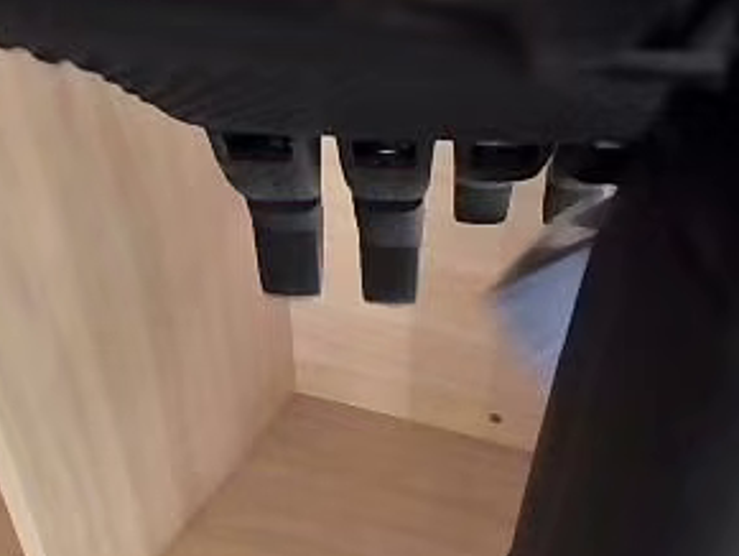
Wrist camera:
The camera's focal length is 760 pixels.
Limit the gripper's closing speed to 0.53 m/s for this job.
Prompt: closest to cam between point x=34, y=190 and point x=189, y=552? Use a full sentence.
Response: Of point x=34, y=190 and point x=189, y=552, the lower depth value goes to point x=34, y=190.

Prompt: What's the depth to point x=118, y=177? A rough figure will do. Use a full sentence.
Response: The estimated depth of point x=118, y=177 from the camera is 532 mm.

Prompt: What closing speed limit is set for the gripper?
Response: 0.53 m/s

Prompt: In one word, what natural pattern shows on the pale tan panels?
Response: woodgrain

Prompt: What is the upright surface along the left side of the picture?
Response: a light wooden panel

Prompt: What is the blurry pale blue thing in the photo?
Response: It is a flat, pale blue object with a greyish edge, too blurry to name for certain.

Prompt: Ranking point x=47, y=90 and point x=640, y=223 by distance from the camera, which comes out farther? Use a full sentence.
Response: In terms of distance to the camera, between point x=47, y=90 and point x=640, y=223 the larger belongs to point x=47, y=90.

